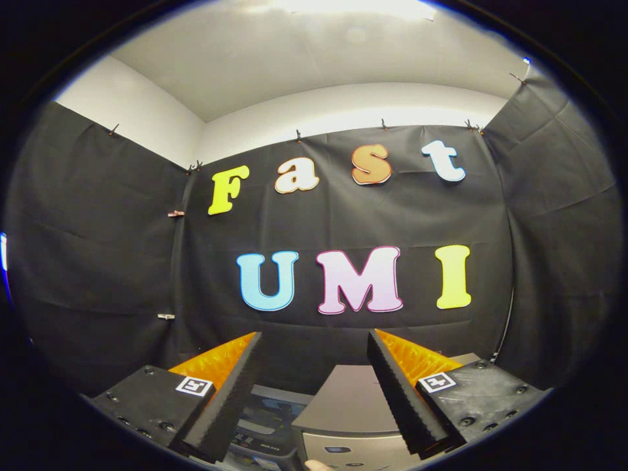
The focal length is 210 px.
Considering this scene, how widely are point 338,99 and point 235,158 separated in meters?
1.339

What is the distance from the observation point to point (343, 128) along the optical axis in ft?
3.774

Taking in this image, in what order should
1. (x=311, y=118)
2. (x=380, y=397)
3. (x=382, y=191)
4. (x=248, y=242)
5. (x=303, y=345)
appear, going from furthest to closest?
(x=311, y=118)
(x=248, y=242)
(x=382, y=191)
(x=303, y=345)
(x=380, y=397)

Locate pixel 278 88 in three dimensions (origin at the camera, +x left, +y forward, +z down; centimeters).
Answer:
(39.7, 181.4, -188.0)

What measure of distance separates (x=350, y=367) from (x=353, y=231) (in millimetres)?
619

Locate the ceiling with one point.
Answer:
[317,59]

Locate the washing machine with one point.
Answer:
(349,409)

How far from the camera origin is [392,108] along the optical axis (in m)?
1.556

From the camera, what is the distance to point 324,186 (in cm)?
100.4

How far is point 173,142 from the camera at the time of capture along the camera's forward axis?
162.1cm

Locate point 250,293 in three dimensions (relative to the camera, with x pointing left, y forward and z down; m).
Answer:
(0.294, 0.931, 0.306)

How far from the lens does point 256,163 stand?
117.8cm

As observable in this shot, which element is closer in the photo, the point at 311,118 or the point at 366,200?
the point at 366,200

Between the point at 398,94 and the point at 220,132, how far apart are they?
6.438 ft

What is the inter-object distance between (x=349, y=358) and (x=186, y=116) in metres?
2.872

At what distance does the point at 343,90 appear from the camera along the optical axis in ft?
5.849

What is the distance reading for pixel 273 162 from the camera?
114.3 cm

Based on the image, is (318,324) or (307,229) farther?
(307,229)

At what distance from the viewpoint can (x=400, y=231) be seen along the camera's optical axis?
84.6 cm
